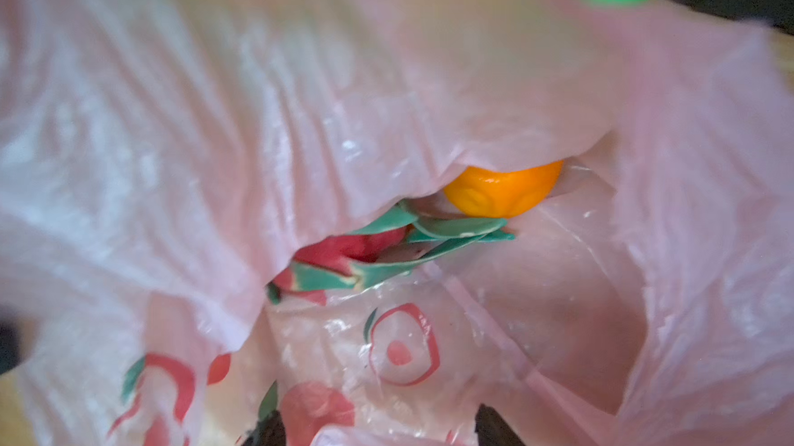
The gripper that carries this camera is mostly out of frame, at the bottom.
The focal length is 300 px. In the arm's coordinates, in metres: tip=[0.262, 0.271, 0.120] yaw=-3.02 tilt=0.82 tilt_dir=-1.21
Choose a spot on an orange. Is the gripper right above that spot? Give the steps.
Orange: pixel (507, 199)
Going straight down, the gripper lands at: (420, 392)
Error right in the picture ~ 0.058 m
Error up in the picture ~ 0.097 m
Picture right, in the arm's axes = (cos(yaw), sin(yaw)) = (cos(-3.02), sin(-3.02)) = (-0.993, -0.121)
Picture up, in the arm's axes = (-sin(yaw), cos(yaw)) = (0.121, -0.993)
Move = error right * picture right + error up * picture up = 0.058 * (-0.993, -0.121) + 0.097 * (0.121, -0.993) = (-0.046, -0.103) m
Goal = tip + move = (0.262, 0.271) + (-0.046, -0.103) = (0.216, 0.168) m
Distance to move = sqrt((-0.046)**2 + (-0.103)**2) = 0.113 m
Lined up (within 0.02 m)? 0.113 >= 0.02, so no
